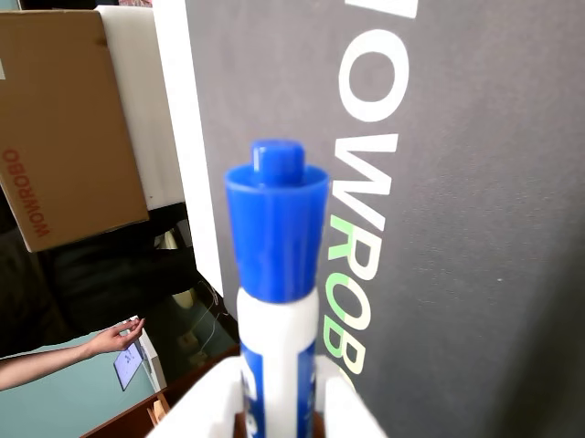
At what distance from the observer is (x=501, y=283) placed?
130 mm

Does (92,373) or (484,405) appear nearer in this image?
(484,405)

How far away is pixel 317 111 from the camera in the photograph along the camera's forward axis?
0.596 ft

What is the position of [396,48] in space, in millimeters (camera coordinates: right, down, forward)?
(45, -74, 135)

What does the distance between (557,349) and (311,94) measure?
164mm

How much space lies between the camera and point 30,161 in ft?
1.913

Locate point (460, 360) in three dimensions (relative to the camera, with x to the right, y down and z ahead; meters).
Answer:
(0.083, 0.068, 0.157)

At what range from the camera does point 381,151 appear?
0.511 feet

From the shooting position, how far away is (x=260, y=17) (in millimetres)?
197

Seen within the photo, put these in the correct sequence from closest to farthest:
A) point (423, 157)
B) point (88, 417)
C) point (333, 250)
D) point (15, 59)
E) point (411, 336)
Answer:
point (423, 157) → point (411, 336) → point (333, 250) → point (15, 59) → point (88, 417)

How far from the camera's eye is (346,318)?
0.218 m

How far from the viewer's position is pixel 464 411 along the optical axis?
163 mm

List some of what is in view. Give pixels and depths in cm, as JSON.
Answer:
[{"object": "mat", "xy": [475, 182], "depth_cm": 12.6}, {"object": "blue marker", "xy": [277, 265], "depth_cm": 7.3}, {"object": "cardboard box", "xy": [64, 128], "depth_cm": 59.4}]

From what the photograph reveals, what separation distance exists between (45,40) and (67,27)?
4.3 centimetres

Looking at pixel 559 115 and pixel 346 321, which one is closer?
pixel 559 115

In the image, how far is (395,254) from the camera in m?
0.168

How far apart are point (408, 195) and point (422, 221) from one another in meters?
0.014

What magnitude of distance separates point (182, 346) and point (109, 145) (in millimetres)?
2041
